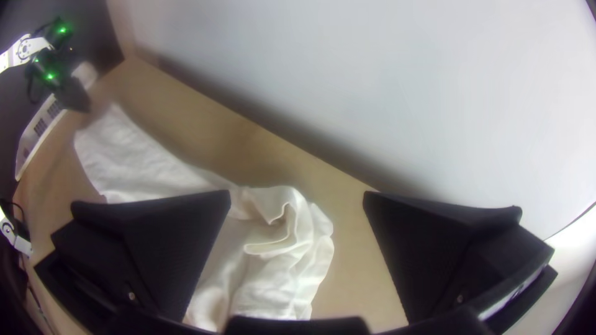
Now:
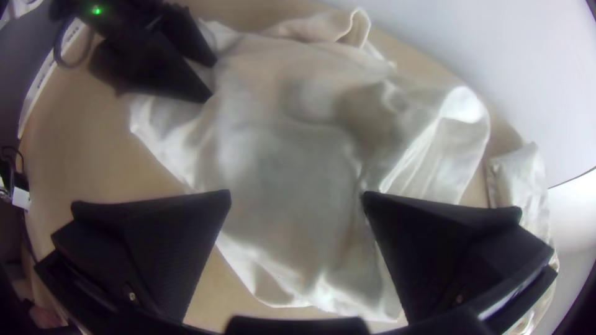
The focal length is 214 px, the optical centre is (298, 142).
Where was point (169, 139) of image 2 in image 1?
hidden
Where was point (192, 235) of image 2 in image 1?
on the gripper
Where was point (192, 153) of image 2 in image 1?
hidden
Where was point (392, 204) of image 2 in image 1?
on the gripper
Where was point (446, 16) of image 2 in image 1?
[407, 137]
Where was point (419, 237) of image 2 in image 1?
on the gripper
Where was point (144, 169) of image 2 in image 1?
hidden
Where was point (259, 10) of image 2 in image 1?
[233, 147]
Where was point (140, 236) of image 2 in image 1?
on the gripper
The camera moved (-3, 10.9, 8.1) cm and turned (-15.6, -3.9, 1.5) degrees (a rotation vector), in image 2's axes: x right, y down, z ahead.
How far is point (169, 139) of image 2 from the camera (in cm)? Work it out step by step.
In image 1: hidden, so can't triangulate
Estimated depth: about 15.8 cm
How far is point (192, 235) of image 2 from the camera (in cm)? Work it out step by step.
In image 1: it moves with the camera, so can't triangulate
Estimated depth: about 6.9 cm
